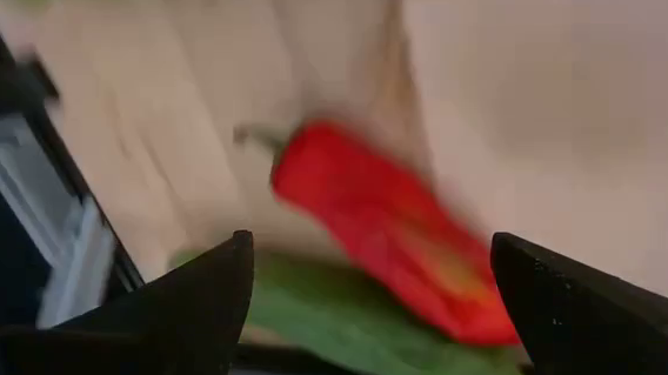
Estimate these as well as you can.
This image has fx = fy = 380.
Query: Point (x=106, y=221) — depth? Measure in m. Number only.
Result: 0.239
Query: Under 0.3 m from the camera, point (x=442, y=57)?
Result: yes
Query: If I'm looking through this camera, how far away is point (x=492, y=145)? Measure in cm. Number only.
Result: 13.4
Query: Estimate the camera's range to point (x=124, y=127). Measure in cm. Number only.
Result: 19.2
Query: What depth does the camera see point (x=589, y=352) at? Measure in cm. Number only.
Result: 7.0
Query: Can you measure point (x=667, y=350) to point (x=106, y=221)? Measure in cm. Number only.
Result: 26.5
